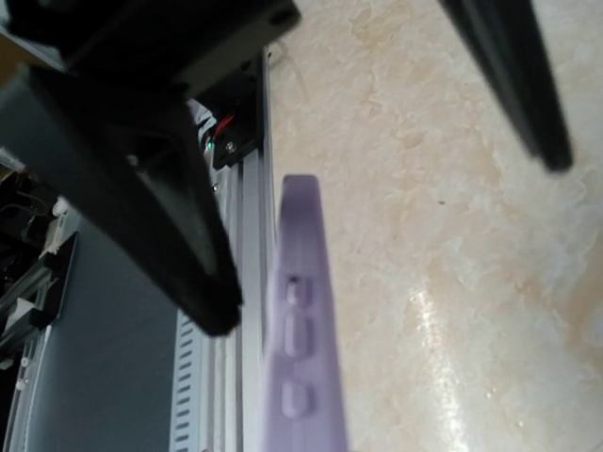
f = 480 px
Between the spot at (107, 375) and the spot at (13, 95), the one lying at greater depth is the spot at (107, 375).
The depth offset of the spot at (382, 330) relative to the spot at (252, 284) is -10.6 cm.
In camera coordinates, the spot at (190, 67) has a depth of 13.5 cm.
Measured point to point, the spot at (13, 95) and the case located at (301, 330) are 8.2 cm apart.
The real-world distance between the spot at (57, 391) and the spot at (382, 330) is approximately 49.1 cm.
